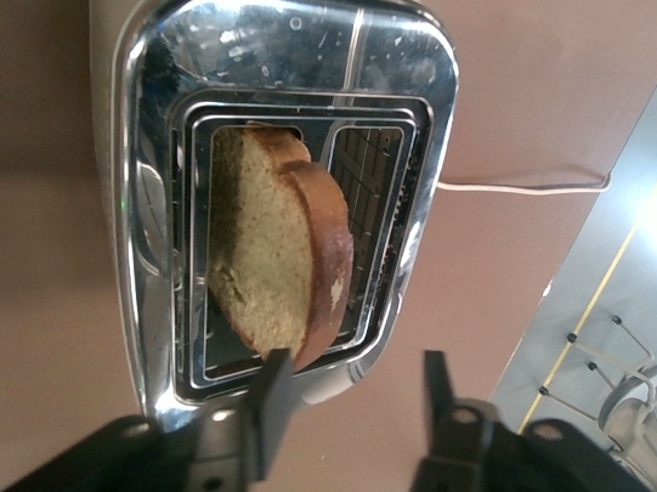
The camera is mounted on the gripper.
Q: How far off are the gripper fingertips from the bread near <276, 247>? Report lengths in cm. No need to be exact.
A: Around 6 centimetres to the bread near <276, 247>.
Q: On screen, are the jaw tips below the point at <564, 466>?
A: No.
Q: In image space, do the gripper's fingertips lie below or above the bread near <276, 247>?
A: In the image, the gripper's fingertips are below the bread near <276, 247>.
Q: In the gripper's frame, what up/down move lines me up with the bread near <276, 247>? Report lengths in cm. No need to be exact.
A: Move the gripper 4 centimetres up.
